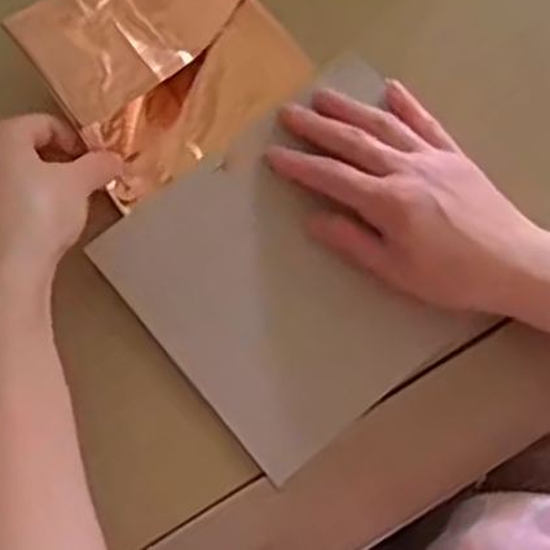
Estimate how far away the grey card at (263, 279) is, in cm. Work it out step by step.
Edges: (187, 174), (377, 403)
Physical size ≈ 16.2 cm
Size in pixels = √((377 - 187)² + (403 - 174)²) = 298 px
Focal length ≈ 880 px
Depth = focal length · physical size / size in pixels = 880 · 16.2 / 298 = 47.8 cm
